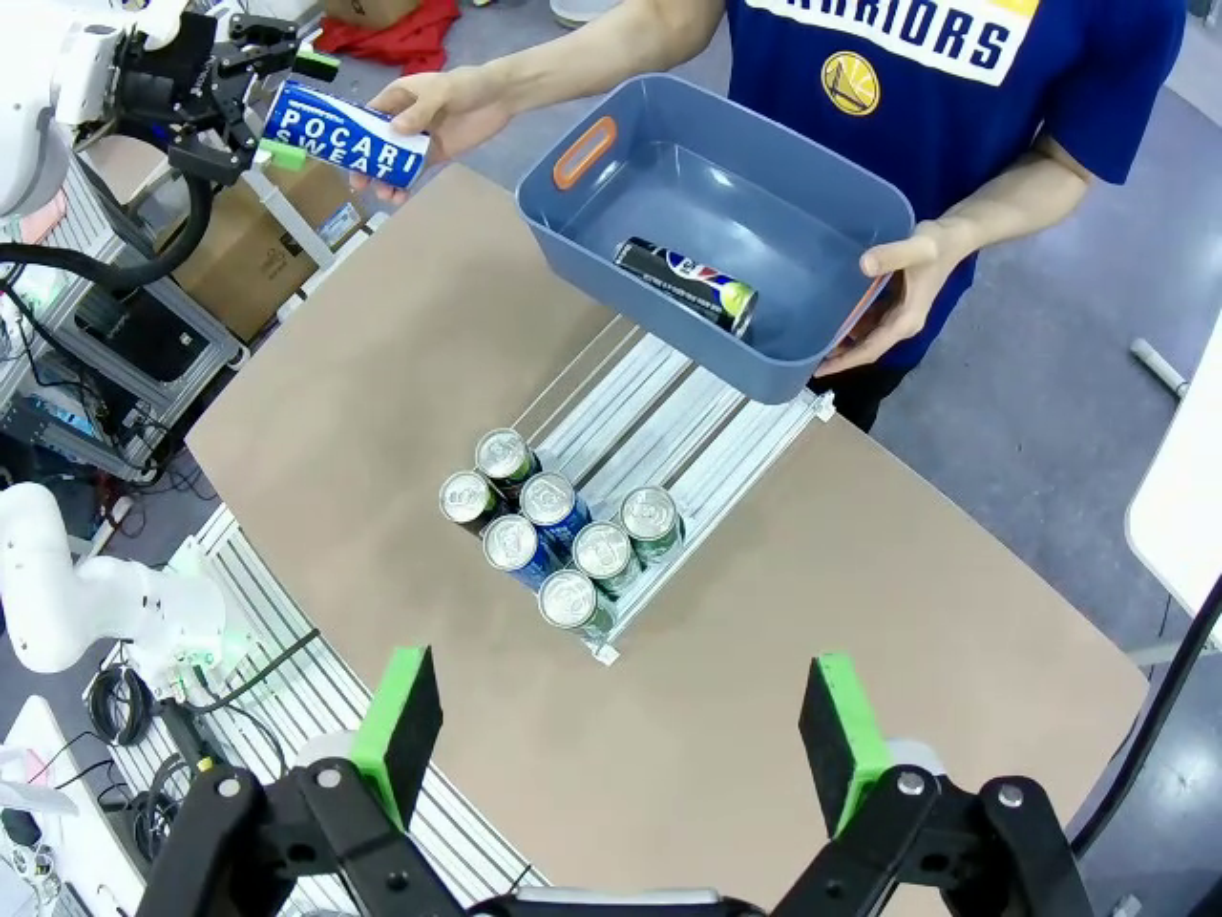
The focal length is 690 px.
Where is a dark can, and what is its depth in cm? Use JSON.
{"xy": [718, 297], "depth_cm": 50.2}
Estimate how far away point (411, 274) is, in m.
0.911
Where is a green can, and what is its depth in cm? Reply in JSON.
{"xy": [652, 516], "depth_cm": 60.6}
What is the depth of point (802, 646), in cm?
68.3
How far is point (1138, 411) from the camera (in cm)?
154.1
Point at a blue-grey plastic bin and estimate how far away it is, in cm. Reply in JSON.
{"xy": [673, 167], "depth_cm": 60.7}
